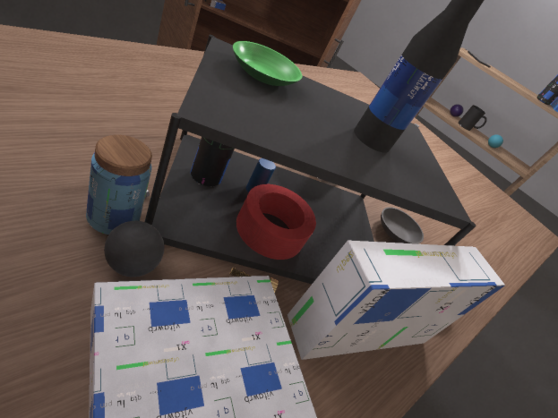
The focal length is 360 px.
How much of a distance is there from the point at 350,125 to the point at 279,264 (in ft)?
0.753

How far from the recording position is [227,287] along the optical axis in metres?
0.419

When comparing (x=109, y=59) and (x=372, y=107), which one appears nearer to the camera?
(x=372, y=107)

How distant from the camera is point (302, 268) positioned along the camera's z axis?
54.9cm

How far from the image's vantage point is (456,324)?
0.624 m

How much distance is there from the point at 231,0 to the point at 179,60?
3.848 feet

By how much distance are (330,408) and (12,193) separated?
18.63 inches

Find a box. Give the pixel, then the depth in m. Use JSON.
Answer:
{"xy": [389, 296], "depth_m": 0.381}

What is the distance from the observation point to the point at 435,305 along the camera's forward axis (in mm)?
444

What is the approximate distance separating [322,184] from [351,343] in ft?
1.167

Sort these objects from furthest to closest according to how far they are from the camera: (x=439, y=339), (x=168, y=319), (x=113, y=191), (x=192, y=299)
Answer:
(x=439, y=339) → (x=113, y=191) → (x=192, y=299) → (x=168, y=319)

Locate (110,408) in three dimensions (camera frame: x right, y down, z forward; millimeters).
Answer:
(-136, 161, 292)

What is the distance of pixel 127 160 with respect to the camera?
406mm

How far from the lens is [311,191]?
2.319 feet

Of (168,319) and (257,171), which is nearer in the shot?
(168,319)

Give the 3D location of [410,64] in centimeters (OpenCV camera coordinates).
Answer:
(15.9, -17.4, 43.7)

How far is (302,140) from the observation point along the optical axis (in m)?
0.438

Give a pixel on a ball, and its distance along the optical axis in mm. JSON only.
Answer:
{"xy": [133, 249], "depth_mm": 401}

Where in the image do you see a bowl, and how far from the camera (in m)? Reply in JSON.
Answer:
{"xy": [266, 63], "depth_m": 0.552}

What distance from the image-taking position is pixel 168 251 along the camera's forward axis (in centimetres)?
48.9

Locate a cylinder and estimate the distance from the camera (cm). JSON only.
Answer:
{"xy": [261, 174], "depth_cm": 59.4}
